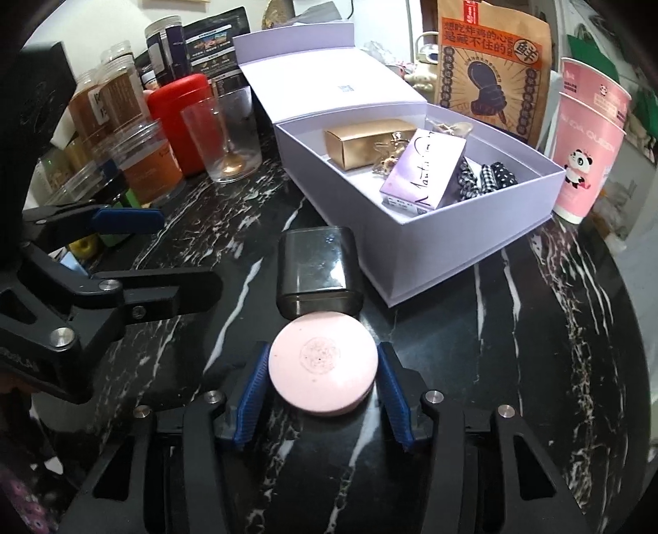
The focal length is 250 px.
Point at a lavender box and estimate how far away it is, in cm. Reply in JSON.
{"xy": [432, 250], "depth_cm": 12.3}
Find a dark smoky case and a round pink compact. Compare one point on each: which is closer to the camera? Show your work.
Dark smoky case: at (316, 270), depth ≈ 12.2 cm
Round pink compact: at (323, 379), depth ≈ 10.1 cm
Depths: 10.1 < 12.2
Closer: round pink compact
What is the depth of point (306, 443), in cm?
10.2
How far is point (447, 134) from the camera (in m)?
0.196
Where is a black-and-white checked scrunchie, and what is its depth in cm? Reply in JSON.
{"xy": [485, 176], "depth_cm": 18.6}
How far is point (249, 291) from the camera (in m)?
0.166
